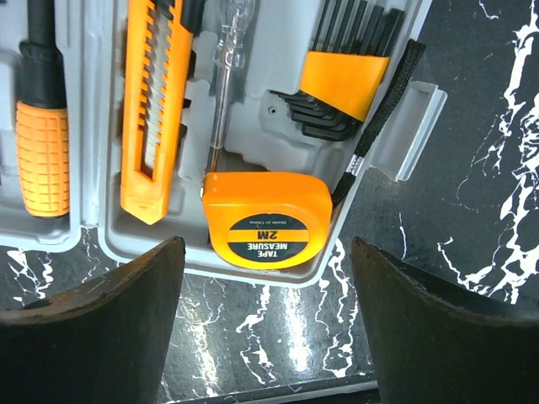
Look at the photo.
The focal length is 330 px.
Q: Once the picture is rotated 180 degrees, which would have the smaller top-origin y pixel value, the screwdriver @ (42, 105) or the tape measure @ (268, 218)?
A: the tape measure
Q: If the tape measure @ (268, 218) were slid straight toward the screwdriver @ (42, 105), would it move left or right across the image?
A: left
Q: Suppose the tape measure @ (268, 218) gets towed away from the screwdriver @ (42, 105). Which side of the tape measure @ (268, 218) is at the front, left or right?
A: right
